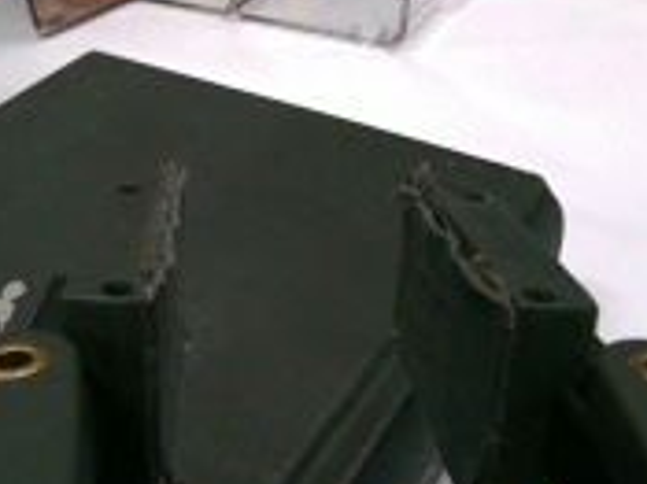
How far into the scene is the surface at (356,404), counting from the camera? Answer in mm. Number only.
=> 144
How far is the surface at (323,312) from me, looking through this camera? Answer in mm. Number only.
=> 160
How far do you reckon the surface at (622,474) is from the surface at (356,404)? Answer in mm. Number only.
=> 82
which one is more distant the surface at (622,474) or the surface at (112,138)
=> surface at (112,138)
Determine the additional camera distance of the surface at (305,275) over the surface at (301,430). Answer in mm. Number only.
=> 30
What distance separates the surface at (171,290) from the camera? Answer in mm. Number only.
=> 84
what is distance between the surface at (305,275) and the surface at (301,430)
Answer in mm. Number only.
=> 39
